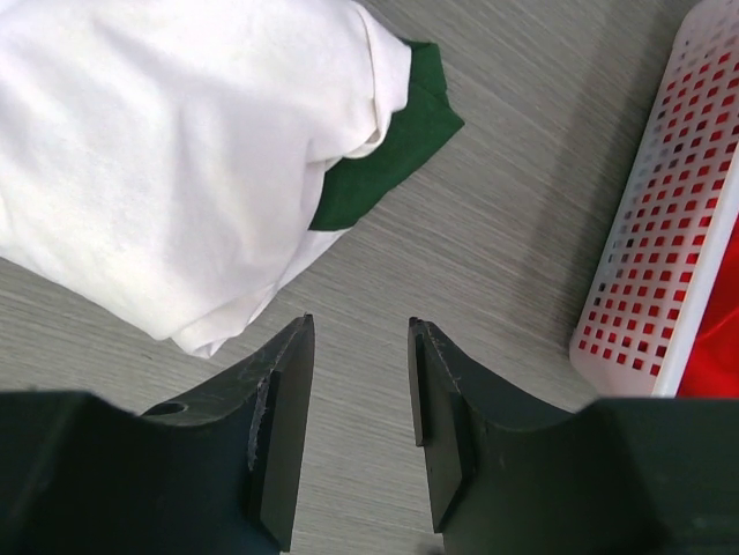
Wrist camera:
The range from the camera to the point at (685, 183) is 26.2 cm.
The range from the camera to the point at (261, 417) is 8.0 cm.
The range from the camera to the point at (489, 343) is 30.9 cm.
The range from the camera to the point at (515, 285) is 31.0 cm.
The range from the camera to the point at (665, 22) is 32.8 cm.
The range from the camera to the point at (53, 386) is 22.4 cm.
